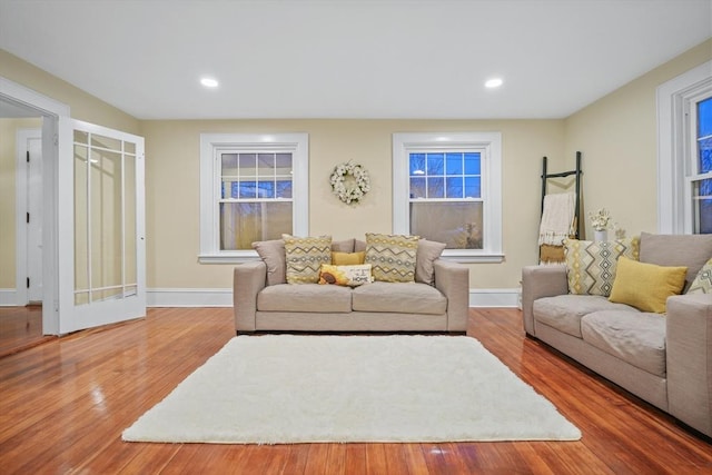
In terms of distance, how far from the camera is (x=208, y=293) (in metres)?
4.61

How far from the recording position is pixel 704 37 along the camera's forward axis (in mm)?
2707

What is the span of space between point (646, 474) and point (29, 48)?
4.64 metres

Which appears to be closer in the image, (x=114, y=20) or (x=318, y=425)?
(x=318, y=425)

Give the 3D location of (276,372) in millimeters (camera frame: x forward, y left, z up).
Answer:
(2340, 519, -879)

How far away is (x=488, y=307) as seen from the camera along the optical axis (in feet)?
15.0

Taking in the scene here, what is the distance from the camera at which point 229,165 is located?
4703 mm

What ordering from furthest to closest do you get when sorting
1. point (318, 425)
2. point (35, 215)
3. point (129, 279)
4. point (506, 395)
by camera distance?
point (35, 215), point (129, 279), point (506, 395), point (318, 425)

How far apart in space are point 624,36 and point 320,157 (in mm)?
3135

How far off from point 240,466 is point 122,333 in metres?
2.65

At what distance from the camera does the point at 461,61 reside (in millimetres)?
3045

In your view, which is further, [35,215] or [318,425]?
[35,215]

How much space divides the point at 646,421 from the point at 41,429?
295 cm

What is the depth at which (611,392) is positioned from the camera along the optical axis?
6.95 feet

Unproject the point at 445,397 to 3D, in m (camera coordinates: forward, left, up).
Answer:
(1.97, -0.49, -0.88)

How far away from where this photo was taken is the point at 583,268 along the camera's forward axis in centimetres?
295

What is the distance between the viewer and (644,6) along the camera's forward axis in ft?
7.57

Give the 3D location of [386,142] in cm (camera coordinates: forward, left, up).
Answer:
(459, -39, 121)

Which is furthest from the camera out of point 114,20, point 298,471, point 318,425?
point 114,20

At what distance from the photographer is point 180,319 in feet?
12.9

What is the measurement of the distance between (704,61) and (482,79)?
1634 millimetres

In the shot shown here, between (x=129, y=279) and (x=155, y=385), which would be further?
(x=129, y=279)

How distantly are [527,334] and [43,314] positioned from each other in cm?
442
